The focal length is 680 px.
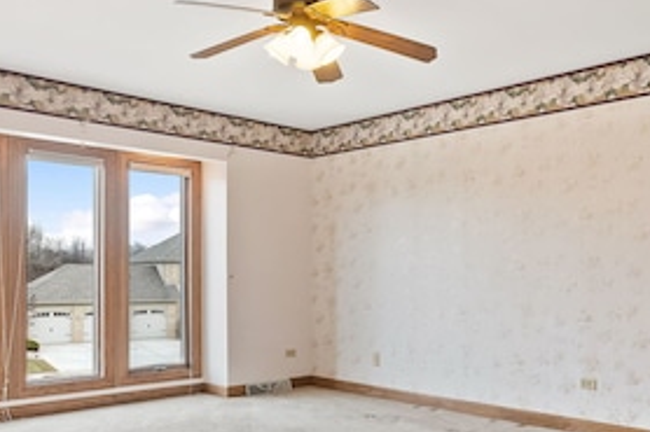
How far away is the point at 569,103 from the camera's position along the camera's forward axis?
515 cm

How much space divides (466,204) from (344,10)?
2.93 m

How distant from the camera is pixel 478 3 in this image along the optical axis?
3890 mm

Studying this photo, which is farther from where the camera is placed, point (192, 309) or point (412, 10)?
point (192, 309)

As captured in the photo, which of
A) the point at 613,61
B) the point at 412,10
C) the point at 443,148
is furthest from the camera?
the point at 443,148

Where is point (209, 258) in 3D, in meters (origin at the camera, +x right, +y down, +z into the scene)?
(-1.10, 0.44, 6.88)

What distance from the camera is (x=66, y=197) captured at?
623cm

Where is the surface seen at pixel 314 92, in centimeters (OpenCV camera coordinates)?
(-5, -100, 580)

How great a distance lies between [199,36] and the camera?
458cm

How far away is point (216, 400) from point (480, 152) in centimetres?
331

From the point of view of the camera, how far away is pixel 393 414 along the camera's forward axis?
5536 millimetres

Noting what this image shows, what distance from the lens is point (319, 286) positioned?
7.18 metres

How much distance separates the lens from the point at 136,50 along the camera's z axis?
4937 millimetres

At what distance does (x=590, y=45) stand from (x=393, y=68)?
4.57 ft

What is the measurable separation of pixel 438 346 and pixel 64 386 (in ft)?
10.6

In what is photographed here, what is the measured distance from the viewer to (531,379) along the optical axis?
5.18 metres

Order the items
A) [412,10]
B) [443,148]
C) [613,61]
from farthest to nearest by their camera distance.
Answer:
[443,148]
[613,61]
[412,10]

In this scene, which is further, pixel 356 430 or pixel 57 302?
pixel 57 302

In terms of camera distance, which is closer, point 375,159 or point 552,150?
point 552,150

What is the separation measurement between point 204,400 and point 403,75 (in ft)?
11.3

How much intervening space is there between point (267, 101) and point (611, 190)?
3.02 meters

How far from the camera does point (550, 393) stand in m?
5.04

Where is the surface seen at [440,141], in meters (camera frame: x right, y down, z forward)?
(1.06, -0.66, 6.11)
